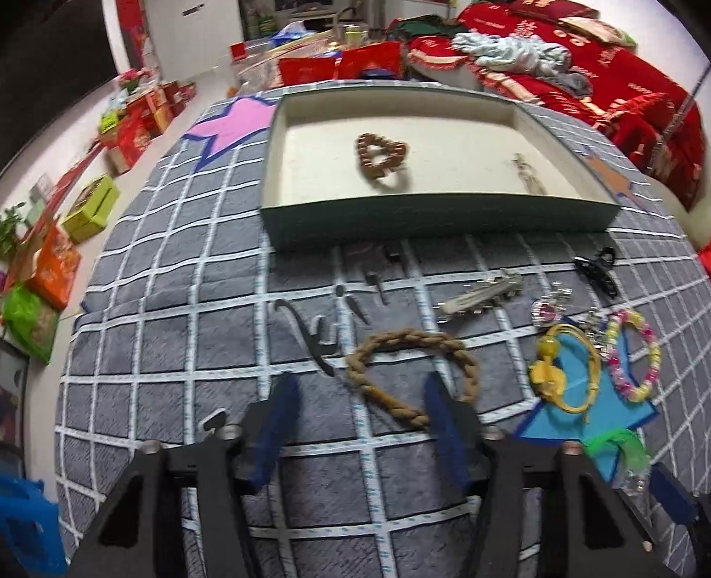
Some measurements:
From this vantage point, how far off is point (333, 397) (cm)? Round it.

About 12 cm from the camera.

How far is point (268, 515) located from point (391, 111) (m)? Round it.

Approximately 0.36 m.

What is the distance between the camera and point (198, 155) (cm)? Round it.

Point (198, 155) sits about 25 cm away.

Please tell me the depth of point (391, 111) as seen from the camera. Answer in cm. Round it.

It's roughly 28 cm from the lens.

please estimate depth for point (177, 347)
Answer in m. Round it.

That's 0.13 m.

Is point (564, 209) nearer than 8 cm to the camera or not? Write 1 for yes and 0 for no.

0

